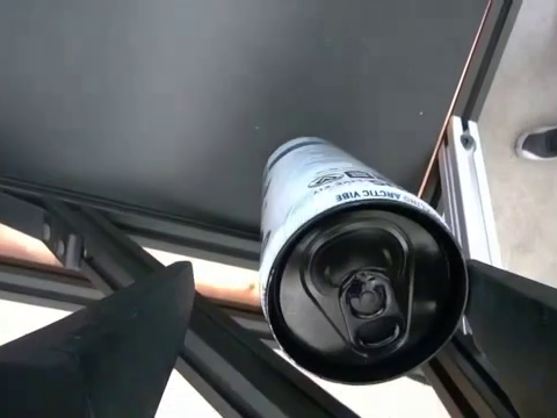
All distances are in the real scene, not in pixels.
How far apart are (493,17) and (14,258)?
1.094 feet

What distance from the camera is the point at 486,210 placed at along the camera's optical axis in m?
0.226

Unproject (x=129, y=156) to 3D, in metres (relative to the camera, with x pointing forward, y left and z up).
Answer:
(0.240, 0.094, 0.033)

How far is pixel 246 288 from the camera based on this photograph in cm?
25.8

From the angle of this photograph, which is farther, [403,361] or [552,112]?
[552,112]

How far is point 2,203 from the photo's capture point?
21.2 centimetres

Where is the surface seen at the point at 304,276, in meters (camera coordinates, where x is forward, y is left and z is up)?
(0.104, -0.007, -0.019)

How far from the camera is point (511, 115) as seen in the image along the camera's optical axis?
1024 millimetres

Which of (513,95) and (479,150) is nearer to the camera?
(479,150)

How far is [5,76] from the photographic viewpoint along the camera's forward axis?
0.222 m

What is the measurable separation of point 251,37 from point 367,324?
7.26 inches

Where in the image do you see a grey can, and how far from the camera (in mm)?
(362, 285), 100 mm

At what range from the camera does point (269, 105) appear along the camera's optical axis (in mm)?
235

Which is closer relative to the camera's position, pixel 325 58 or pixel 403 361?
pixel 403 361

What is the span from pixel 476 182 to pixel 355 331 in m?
0.177

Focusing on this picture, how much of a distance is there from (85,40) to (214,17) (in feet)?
0.246

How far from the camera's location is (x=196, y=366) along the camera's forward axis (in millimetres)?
132

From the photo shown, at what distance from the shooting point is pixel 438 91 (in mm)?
238
